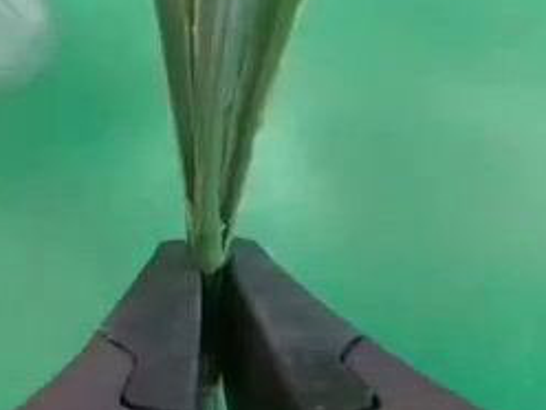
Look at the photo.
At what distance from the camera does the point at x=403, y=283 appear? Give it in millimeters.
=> Roughly 264 millimeters.
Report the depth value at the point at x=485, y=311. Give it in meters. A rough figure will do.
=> Roughly 0.26 meters.
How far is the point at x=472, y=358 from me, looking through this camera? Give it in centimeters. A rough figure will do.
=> Roughly 26 centimeters.
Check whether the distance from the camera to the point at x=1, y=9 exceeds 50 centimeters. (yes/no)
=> No.
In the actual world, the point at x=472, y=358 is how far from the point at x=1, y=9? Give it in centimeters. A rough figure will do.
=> Roughly 22 centimeters.
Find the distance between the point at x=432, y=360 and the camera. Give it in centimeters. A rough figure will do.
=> Roughly 26 centimeters.
